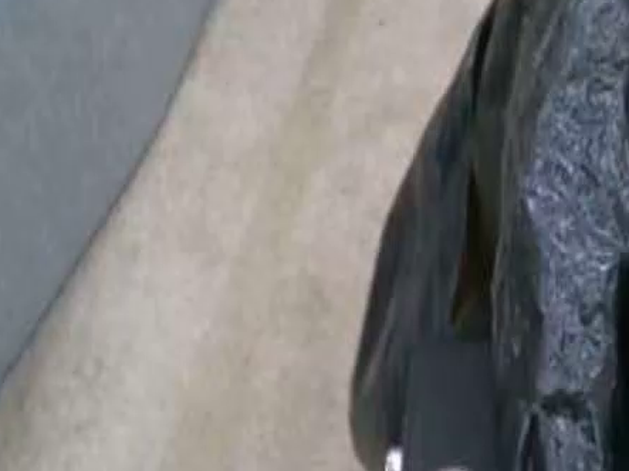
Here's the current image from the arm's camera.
Estimate depth: pixel x=108, y=60. Report lengths in inches. A rough figure will do. 25 inches or so.
10 inches — is pixel x=26, y=170 closer than that to the camera? Yes or no? No.
Determine whether pixel x=254, y=162 is positioned at a distance of less than 11 inches from the camera. Yes or no? No.
What depth would a depth sensor at the camera report for pixel x=33, y=335 (inches)? A rough figure will do. The camera is 24 inches from pixel x=33, y=335.
